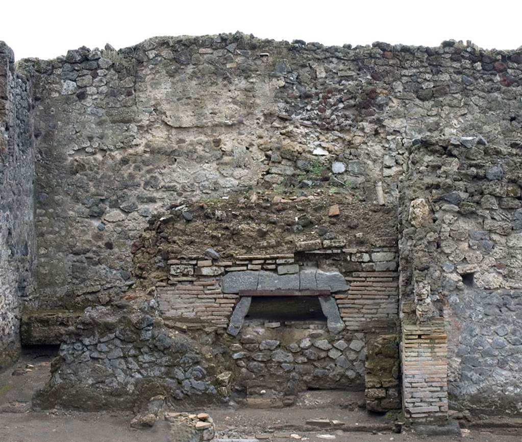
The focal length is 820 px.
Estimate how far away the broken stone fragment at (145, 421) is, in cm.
835.2
